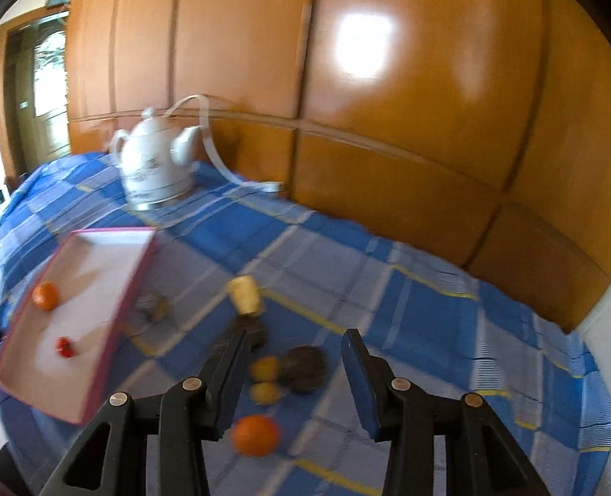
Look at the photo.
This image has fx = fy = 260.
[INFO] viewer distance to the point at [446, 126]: 32.4 cm
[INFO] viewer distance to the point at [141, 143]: 37.2 cm
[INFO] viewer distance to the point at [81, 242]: 32.0 cm
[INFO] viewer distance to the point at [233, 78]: 42.9 cm
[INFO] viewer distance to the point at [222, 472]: 14.6 cm
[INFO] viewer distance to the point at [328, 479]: 15.5 cm
